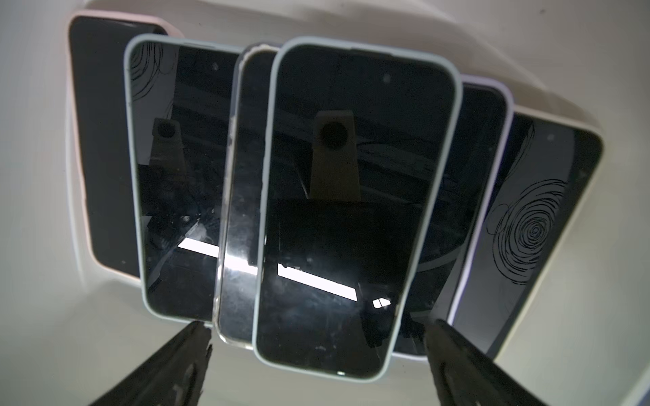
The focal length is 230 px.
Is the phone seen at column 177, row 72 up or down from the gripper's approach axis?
Up.

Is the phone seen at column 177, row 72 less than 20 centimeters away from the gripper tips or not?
Yes.

